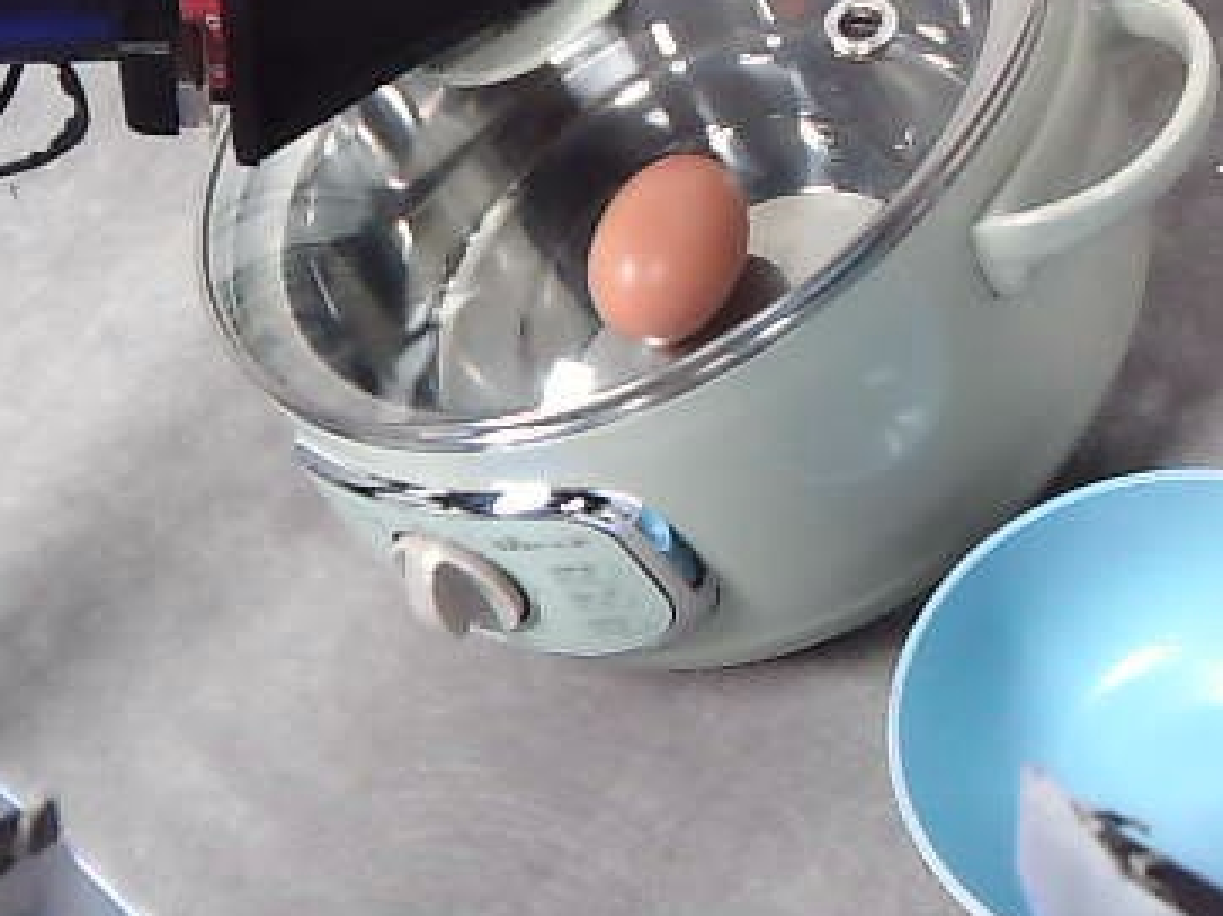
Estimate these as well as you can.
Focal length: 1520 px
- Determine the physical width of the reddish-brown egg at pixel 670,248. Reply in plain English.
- That'd be about 0.044 m.
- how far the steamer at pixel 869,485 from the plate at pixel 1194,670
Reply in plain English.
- 0.091 m
